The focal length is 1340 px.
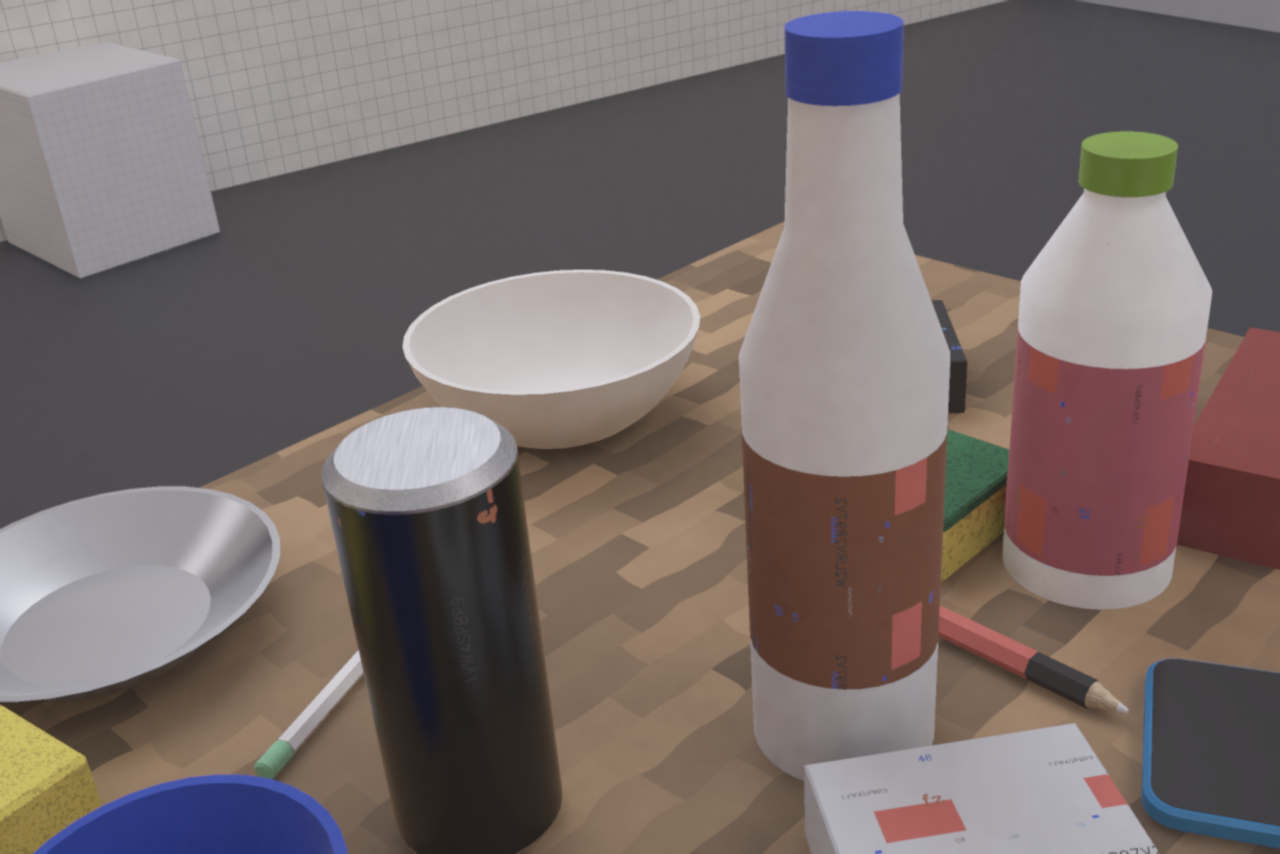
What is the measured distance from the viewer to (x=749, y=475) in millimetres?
395

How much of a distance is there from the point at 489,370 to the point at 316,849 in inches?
14.90

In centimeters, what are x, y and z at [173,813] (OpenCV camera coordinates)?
(-11.7, 9.7, 33.7)

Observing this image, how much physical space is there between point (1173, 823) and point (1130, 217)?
19.1 centimetres

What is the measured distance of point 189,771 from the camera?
17.88 inches

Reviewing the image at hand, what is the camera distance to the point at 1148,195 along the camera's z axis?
0.44m

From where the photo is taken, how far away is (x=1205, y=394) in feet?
2.08

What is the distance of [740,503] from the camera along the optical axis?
0.58 m

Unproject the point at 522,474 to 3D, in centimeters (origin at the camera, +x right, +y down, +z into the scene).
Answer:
(-5.4, 2.2, 61.4)

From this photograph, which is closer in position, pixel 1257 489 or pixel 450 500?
pixel 450 500

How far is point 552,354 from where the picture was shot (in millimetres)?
695

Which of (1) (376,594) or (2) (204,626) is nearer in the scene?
(1) (376,594)

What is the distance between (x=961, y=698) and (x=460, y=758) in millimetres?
178

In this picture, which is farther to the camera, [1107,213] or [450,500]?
[1107,213]

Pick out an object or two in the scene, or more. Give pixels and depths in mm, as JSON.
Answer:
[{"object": "bowl", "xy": [555, 352], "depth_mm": 696}, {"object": "can", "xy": [448, 628], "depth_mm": 360}]

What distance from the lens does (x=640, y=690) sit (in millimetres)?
474

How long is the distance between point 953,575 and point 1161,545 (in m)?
0.08

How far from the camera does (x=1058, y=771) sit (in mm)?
384
